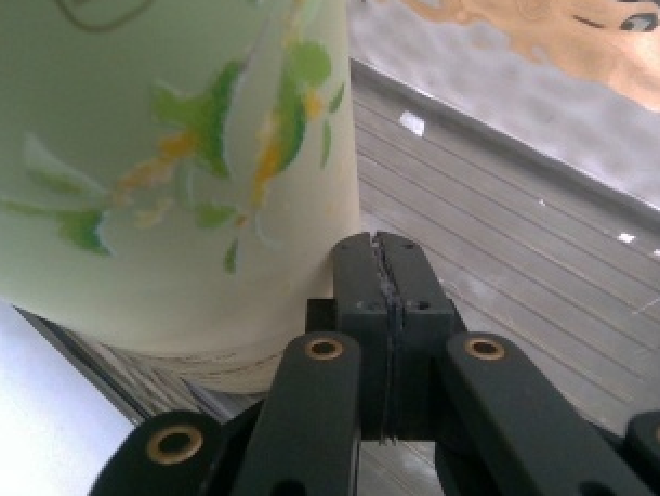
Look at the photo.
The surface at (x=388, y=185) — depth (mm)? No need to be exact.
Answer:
Close to 186mm.
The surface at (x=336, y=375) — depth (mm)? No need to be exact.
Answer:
65mm or so.
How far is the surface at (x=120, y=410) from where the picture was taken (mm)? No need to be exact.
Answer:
Roughly 160mm from the viewpoint.
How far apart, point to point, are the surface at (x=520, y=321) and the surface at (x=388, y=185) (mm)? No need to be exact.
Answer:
roughly 70mm
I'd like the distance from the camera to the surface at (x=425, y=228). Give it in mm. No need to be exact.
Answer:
That's 177mm.
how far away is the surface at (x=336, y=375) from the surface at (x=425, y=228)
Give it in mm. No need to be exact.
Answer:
Approximately 119mm.
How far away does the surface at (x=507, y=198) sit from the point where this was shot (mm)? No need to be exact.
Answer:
178mm.
